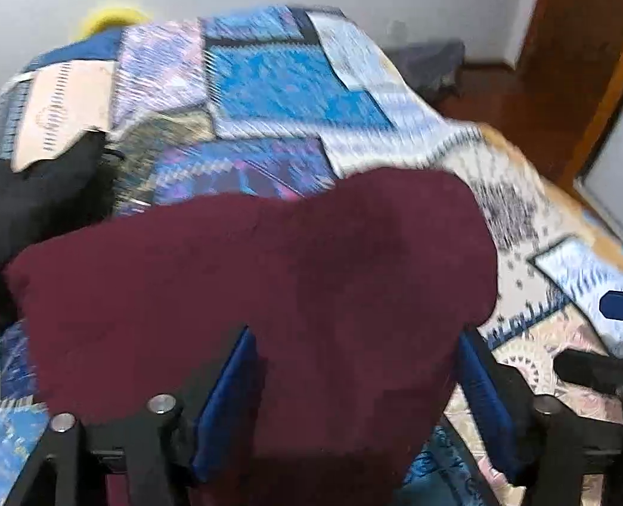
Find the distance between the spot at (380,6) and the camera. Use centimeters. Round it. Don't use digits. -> One hundred thirty-seven centimetres.
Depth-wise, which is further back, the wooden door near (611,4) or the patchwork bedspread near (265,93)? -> The wooden door.
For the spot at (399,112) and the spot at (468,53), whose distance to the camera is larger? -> The spot at (468,53).
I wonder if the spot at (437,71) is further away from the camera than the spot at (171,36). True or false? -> True.
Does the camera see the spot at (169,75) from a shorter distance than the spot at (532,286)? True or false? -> False.
